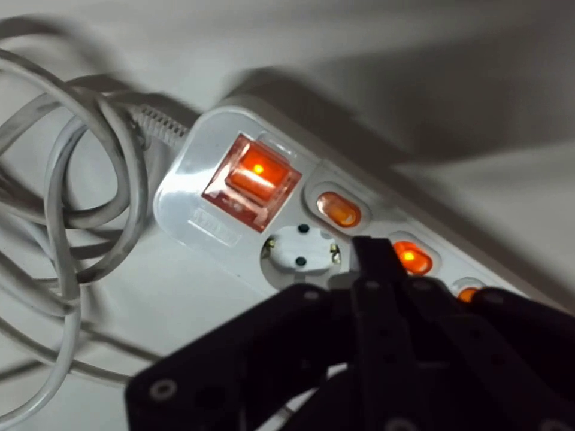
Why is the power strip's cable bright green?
The cable isn't green; it is white or light grey.
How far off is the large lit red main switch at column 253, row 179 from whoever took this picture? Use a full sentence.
Along the camera's viewing axis, the large lit red main switch at column 253, row 179 is 19.8 cm out.
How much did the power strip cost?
Can't tell from the photo.
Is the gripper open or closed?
It looks closed.
